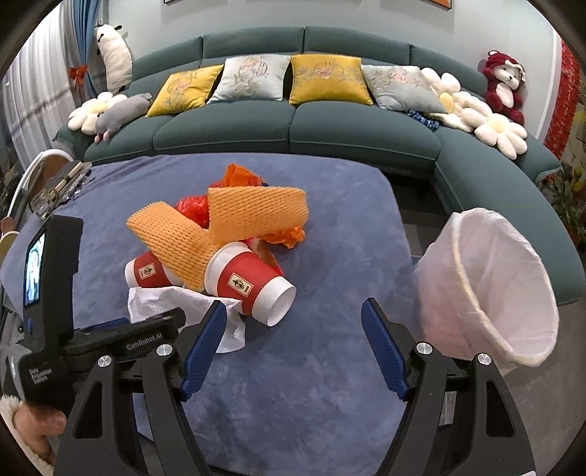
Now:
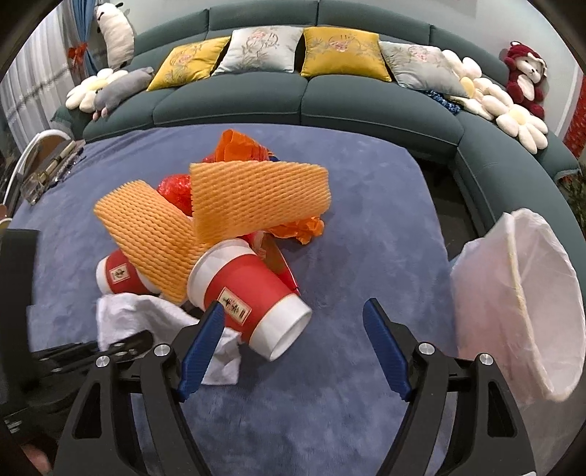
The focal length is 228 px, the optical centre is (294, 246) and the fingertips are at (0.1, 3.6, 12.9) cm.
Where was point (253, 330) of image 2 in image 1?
[253, 302]
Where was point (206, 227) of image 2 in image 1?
[219, 232]
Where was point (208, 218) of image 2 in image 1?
[220, 226]
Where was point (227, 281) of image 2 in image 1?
[235, 268]
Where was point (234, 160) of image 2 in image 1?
[237, 185]
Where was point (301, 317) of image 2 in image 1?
[288, 289]
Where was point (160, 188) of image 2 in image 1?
[178, 206]
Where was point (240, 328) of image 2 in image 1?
[245, 299]
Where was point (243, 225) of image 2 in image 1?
[244, 231]
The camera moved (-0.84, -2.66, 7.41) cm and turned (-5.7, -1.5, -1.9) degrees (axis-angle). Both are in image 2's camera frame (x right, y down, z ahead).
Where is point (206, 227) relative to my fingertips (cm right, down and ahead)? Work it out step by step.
Match in image 1: (219, 232)
Lens distortion: small
Without the rotation = (219, 232) rotated by (5.7, 1.5, 1.9) degrees = (226, 207)
Parallax in x = 226 − 206 = 20 px
Pixels from centre = 226 − 294 = -68 px
Depth = (focal length × move right − pixels from centre × move ahead) ÷ parallax = (228 × (-0.84) − (-68) × 7.41) ÷ 20 = (-191.52 − (-503.88)) ÷ 20 = 312.36 ÷ 20 = 15.6 cm
Right of the camera ≈ -6.4 cm
Down from the camera ≈ -1.4 cm
From the fingertips = (right, down, depth) − fingertips = (-6.4, -1.4, 15.6) − (0.1, 3.6, 12.9) = (-6.5, -5.0, 2.7) cm
Would closing now pinch that exact spot? no
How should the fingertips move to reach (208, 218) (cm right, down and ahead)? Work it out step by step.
Match in image 1: (220, 226)
Lens distortion: small
Without the rotation = (220, 226) rotated by (5.7, 1.5, 1.9) degrees = (227, 201)
Parallax in x = 227 − 208 = 19 px
Pixels from centre = 227 − 294 = -67 px
Depth = (focal length × move right − pixels from centre × move ahead) ÷ parallax = (228 × (-0.84) − (-67) × 7.41) ÷ 19 = (-191.52 − (-496.47)) ÷ 19 = 304.95 ÷ 19 = 16.1 cm
Right of the camera ≈ -6.4 cm
Down from the camera ≈ -2.1 cm
From the fingertips = (right, down, depth) − fingertips = (-6.4, -2.1, 16.1) − (0.1, 3.6, 12.9) = (-6.5, -5.7, 3.2) cm
Would closing now pinch that exact spot? no
